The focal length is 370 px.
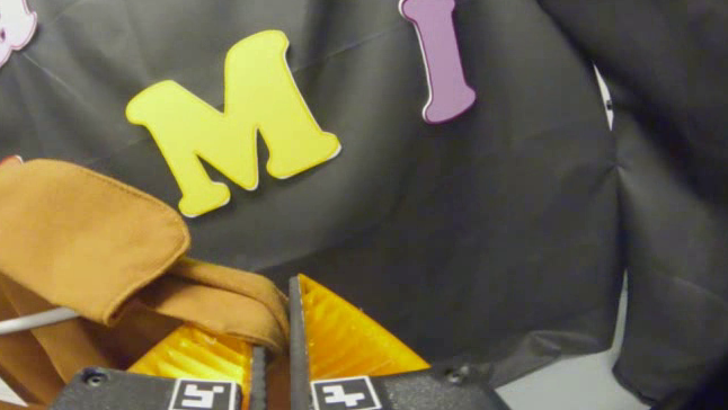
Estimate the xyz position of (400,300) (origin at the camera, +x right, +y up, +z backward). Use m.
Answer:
(0.096, -0.260, -0.850)

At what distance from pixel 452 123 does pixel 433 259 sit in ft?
1.136

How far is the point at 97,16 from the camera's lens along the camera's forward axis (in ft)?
1.606

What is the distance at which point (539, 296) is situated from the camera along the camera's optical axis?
37.98 inches

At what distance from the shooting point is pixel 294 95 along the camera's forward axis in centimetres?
62.4

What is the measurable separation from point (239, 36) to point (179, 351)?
660mm

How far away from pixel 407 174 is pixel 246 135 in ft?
1.066

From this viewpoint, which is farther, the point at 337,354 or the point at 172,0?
the point at 172,0

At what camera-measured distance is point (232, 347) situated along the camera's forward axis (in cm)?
8.9

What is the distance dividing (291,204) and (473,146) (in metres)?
0.397

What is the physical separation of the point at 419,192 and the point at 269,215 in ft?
1.007

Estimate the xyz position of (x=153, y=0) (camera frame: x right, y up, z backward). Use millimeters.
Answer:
(-396, 446, -511)

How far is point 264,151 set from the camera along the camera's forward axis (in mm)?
646

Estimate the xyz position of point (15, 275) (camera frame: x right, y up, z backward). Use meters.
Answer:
(-0.107, -0.034, -0.075)

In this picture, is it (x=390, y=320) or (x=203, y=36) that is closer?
(x=203, y=36)

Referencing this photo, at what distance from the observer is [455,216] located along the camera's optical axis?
0.797 metres

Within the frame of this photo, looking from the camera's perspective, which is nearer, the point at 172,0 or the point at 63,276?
the point at 63,276

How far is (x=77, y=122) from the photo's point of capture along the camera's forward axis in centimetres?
54.1

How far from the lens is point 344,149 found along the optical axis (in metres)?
0.673

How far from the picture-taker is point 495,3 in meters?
0.613

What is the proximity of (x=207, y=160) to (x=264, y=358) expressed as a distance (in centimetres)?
61.3
